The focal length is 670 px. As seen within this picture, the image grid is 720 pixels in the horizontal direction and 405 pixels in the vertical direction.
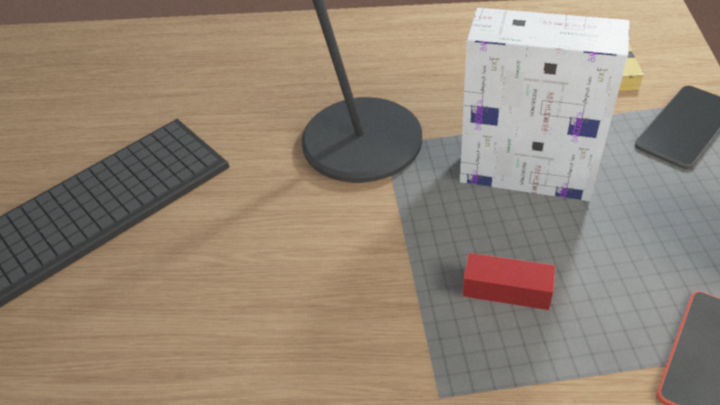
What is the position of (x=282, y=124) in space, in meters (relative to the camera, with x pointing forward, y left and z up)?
(0.946, 0.109, 0.111)

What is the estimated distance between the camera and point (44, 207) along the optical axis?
33.17 inches

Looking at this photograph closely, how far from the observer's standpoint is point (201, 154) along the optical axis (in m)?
0.890

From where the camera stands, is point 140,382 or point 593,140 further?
point 593,140

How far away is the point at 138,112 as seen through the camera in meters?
0.989

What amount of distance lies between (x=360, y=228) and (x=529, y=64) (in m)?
0.270

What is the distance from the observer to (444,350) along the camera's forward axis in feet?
2.230

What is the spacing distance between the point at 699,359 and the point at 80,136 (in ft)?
2.732

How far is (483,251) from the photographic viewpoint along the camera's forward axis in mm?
763

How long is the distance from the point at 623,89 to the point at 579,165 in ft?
0.781

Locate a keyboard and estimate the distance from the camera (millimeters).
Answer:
(76, 217), 826 millimeters

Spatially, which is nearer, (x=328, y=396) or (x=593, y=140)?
(x=328, y=396)

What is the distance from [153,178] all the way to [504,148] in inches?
17.50

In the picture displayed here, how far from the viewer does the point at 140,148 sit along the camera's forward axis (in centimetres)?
90.7

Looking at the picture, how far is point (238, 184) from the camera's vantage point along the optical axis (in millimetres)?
870

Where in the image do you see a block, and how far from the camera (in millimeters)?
(509,281), 692 millimeters

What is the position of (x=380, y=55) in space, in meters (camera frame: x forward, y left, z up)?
(1.042, -0.033, 0.229)

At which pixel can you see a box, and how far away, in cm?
(540, 100), 71.7 cm

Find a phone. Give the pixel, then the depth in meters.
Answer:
(686, 126), 0.866 meters

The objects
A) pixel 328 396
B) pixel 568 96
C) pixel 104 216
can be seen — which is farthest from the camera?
pixel 104 216

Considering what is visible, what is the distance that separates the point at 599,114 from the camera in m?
0.709
